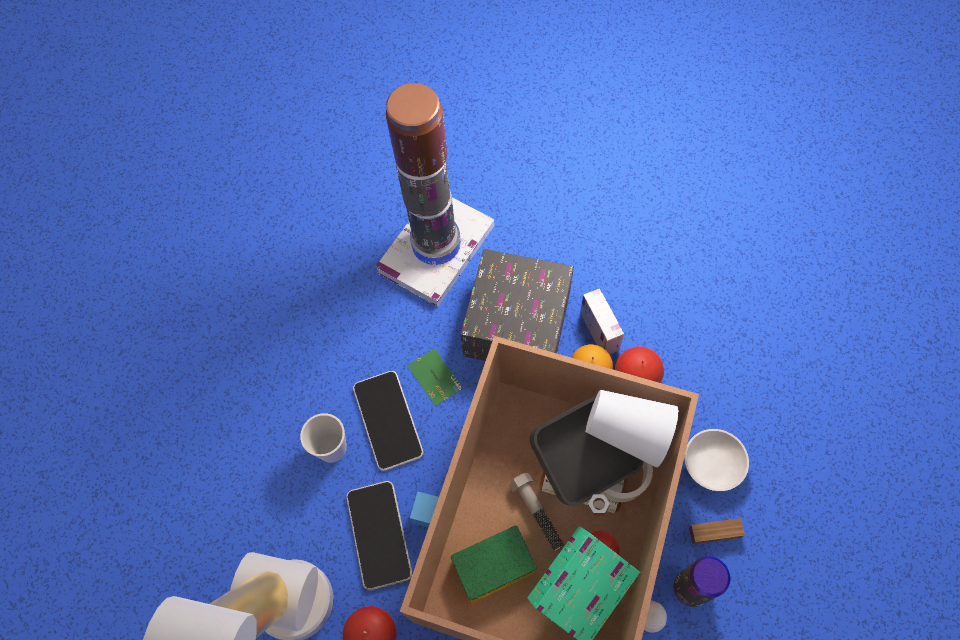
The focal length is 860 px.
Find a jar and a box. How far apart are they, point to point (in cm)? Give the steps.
Jar: at (416, 129), depth ≈ 112.9 cm
Box: at (583, 586), depth ≈ 115.6 cm
Gap across the image ≈ 64.9 cm
Depth gap = 115.6 − 112.9 = 2.7 cm
Distance = √(gap across the image² + depth gap²) = √(64.9² + 2.7²) = 65.0 cm
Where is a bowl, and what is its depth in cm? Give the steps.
Pixel: (716, 460)
Edges: (717, 429), (717, 490)
Apparent size = 490 − 429 = 61 px
Actual size ≈ 9.3 cm
Distance = focal length × actual size ÷ apparent size = 860 × 9.3 ÷ 61 = 131.1 cm
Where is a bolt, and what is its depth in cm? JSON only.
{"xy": [536, 509], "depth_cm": 128.2}
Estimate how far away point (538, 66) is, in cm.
165.7
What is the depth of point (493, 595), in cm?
125.8
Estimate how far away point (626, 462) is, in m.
1.238
